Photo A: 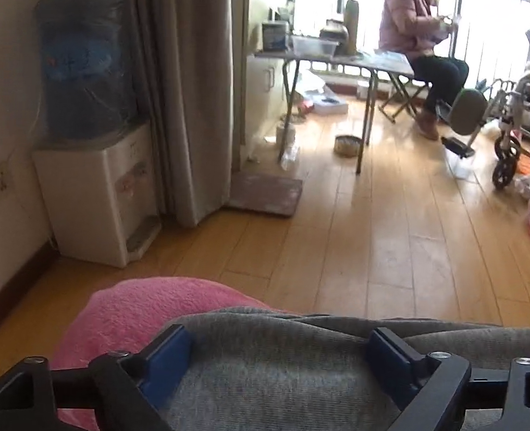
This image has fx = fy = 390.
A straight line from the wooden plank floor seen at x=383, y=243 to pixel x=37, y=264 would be ninety-nine centimetres long.
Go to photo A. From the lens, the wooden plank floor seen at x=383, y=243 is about one hundred fourteen centimetres away.
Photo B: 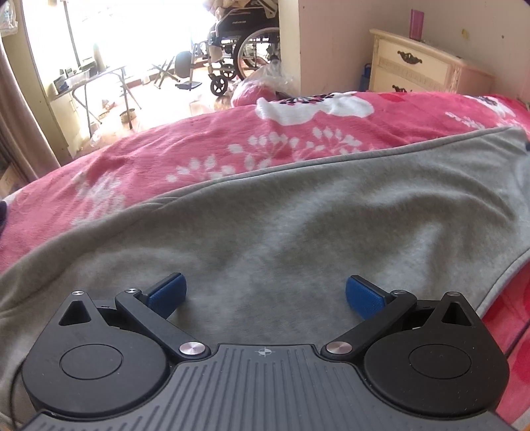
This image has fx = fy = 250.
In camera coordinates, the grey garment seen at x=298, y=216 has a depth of nineteen centimetres.
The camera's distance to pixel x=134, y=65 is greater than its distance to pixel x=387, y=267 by one hundred eighty centimetres.
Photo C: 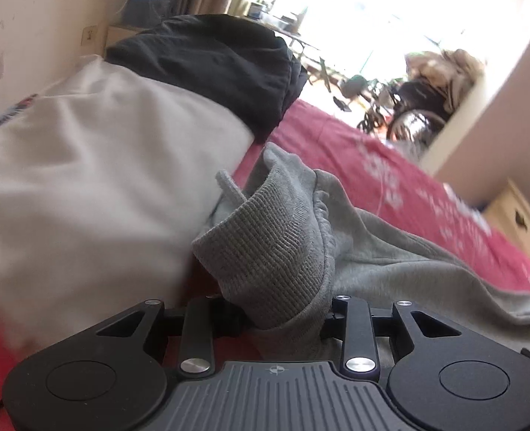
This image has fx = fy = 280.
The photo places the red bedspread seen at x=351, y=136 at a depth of forty-nine centimetres.
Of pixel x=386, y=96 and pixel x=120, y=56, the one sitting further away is pixel x=386, y=96.
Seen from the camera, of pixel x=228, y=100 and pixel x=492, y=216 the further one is pixel x=492, y=216.
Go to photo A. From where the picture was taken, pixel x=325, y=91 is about two hundred thirty-two centimetres away.
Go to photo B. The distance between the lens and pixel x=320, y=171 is twenty-two centimetres.
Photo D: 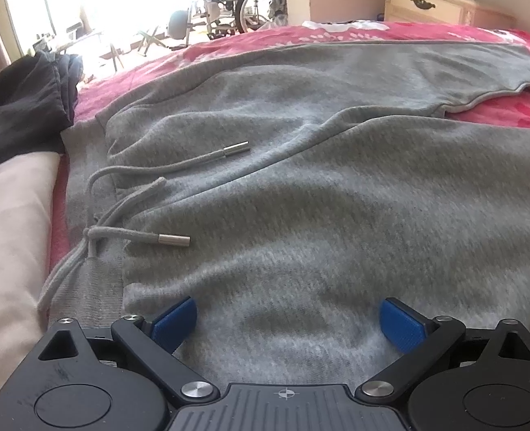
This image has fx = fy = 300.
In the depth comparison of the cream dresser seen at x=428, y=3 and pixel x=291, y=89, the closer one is pixel x=291, y=89.
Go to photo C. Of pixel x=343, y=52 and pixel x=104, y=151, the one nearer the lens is pixel x=104, y=151.
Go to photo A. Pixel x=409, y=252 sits one hundred ten centimetres from the camera.
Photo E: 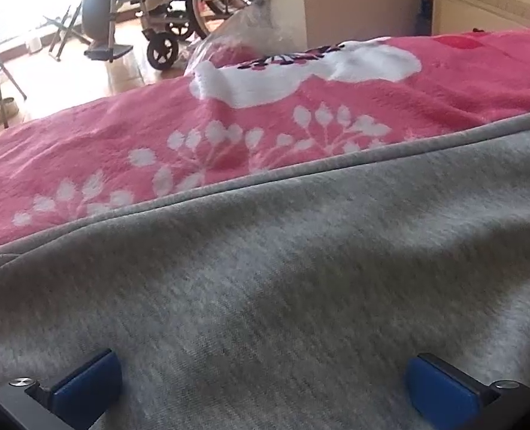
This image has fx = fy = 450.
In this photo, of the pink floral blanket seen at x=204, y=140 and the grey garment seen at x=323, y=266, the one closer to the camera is the grey garment.
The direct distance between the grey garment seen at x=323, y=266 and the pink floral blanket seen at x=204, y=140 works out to twelve centimetres.
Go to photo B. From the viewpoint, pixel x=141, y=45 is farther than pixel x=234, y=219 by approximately one hundred sixty-six centimetres.
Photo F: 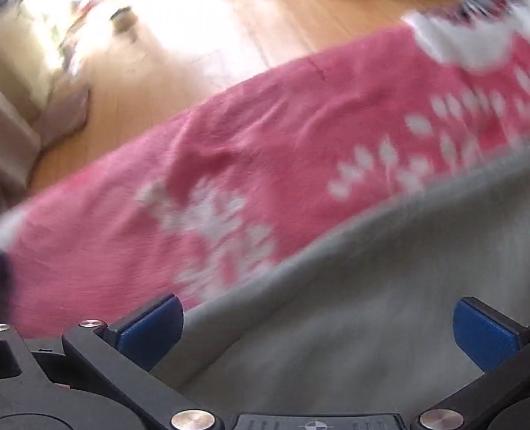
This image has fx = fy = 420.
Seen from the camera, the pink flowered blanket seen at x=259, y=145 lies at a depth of thirty-two centimetres.
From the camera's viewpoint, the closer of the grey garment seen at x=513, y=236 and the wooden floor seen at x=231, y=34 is the grey garment.
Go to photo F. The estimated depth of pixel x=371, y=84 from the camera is thirty-two centimetres.
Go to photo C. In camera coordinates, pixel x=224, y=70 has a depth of thirty-three centimetres.
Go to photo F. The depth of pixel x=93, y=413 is six centimetres.
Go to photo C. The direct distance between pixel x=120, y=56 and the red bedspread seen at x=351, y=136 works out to forty centimetres.
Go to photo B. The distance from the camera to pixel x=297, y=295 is fifteen centimetres.
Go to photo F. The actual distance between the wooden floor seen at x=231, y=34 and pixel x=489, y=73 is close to one hundred twenty-three centimetres.
